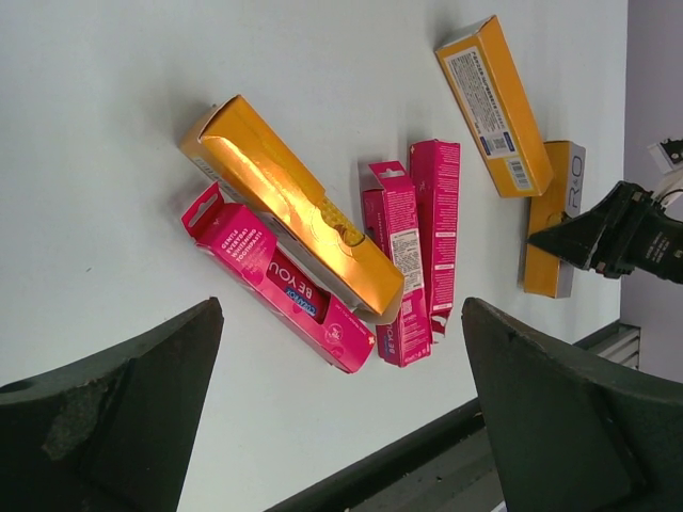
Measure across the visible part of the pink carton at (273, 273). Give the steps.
Physical span: about 17.6 cm
Endpoints: (194, 202), (367, 356)
Span in the image = sqrt((367 - 194)^2 + (356 - 202)^2) = 232 px
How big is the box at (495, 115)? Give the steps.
Physical span: about 18.6 cm
Endpoints: (464, 29), (525, 195)
Span in the image = sqrt((525 - 464)^2 + (195 - 29)^2) = 177 px
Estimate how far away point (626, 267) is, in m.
0.454
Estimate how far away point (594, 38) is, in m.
0.599
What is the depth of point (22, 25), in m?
0.222
